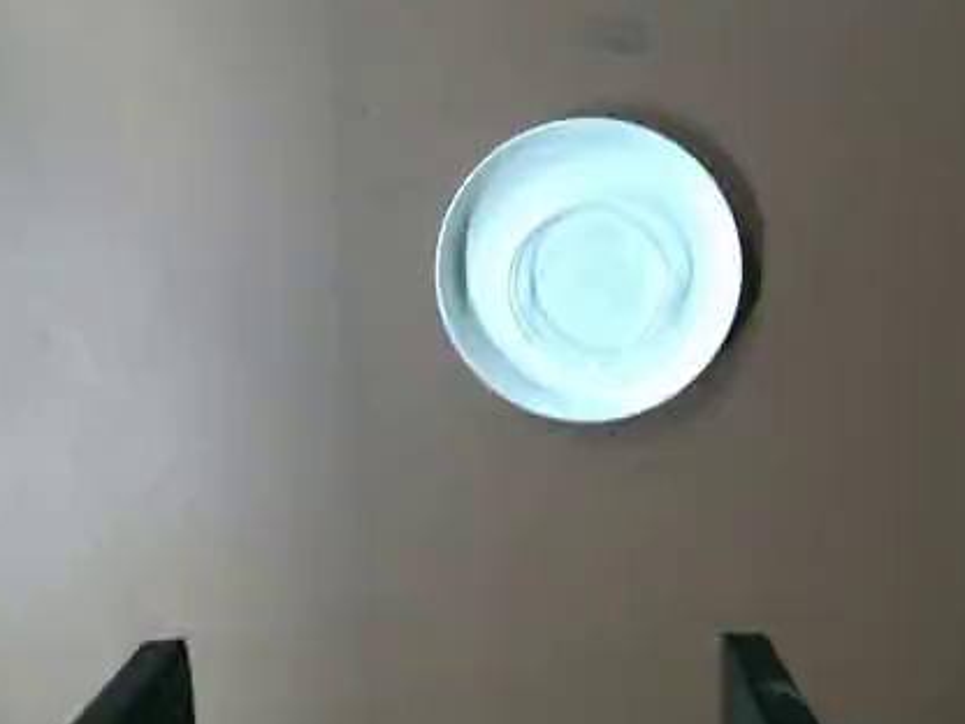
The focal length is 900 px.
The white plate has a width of 18.2 cm.
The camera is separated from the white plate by 55.0 cm.
